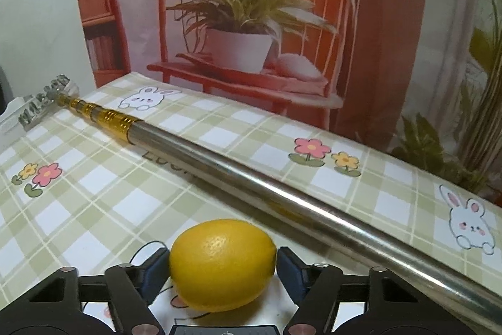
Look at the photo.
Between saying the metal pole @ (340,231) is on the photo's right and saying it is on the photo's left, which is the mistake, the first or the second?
the second
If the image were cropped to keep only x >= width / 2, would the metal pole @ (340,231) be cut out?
no
